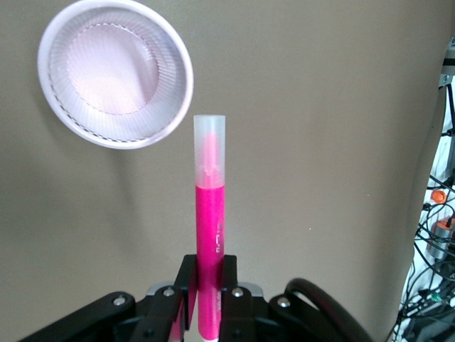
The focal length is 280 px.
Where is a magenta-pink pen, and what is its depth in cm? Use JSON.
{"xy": [209, 126], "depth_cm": 12.8}
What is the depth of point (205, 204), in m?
0.14
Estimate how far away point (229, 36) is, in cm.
28.5
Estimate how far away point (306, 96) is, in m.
0.35
